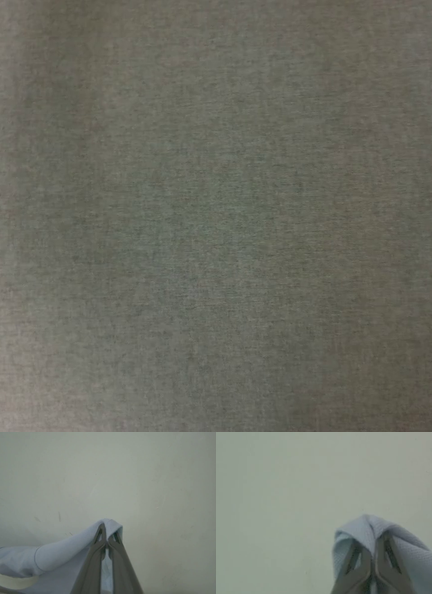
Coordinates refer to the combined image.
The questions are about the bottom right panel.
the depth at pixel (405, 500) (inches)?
8.9 in
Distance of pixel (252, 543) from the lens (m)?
0.258 m
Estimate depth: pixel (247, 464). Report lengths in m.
0.238 m
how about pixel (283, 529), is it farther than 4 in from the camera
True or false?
true
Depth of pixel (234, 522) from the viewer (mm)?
254 mm
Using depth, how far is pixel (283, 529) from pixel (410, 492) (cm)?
12.8 cm
